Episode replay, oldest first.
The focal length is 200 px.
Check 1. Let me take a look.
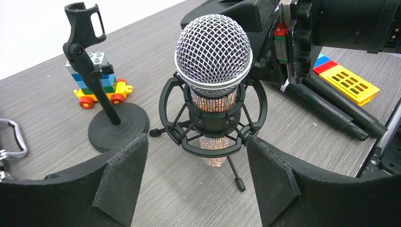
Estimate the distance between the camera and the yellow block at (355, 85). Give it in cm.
41.4
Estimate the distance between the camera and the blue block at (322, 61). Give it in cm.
46.4
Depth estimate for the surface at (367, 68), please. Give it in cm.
49.7
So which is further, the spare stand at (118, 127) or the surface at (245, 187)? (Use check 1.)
spare stand at (118, 127)
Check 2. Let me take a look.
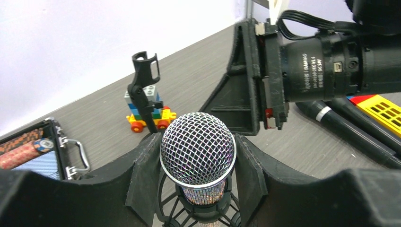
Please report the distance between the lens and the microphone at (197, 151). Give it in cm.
11.3
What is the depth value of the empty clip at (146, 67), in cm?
30.9
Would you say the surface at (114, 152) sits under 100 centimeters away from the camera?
Yep.
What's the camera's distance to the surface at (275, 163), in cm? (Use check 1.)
9.3
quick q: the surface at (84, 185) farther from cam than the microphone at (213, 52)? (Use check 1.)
Nope.
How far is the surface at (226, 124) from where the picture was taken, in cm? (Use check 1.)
18.6
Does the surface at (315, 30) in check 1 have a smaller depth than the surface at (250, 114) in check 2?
Yep.
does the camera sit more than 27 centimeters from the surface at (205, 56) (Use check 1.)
Nope.
